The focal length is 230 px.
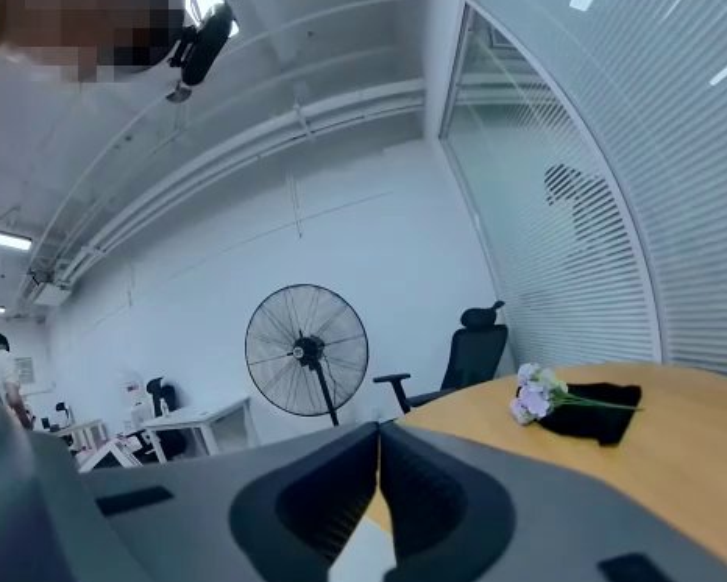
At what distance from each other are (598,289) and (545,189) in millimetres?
461

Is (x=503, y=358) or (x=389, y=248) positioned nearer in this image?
(x=503, y=358)

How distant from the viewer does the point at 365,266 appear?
1882mm

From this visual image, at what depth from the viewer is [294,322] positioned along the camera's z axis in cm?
137.7

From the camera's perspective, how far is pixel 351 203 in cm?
197.9

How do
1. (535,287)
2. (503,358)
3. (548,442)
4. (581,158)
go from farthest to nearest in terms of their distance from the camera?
(503,358) > (535,287) > (581,158) > (548,442)

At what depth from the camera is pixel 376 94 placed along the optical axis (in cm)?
152.5

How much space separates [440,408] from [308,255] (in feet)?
5.327

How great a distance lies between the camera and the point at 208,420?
146.4 cm

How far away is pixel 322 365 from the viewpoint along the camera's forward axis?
4.536 feet

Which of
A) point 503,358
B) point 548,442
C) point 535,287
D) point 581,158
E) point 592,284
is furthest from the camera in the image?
point 503,358

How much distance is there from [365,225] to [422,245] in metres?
0.494

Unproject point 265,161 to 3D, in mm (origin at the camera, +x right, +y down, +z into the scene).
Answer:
(-1005, -1325, 2192)

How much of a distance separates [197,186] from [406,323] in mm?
2247

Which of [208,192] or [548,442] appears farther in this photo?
[208,192]

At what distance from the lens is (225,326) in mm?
2036

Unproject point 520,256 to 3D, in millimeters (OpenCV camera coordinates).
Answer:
(857, -201, 1130)

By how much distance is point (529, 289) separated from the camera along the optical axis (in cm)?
110.1

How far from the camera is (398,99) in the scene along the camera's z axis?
1.631 m

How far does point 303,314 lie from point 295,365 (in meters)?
0.315

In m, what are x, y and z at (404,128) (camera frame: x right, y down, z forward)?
(0.372, -1.571, 2.016)

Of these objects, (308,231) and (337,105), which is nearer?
(337,105)

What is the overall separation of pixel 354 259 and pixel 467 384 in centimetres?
124.6
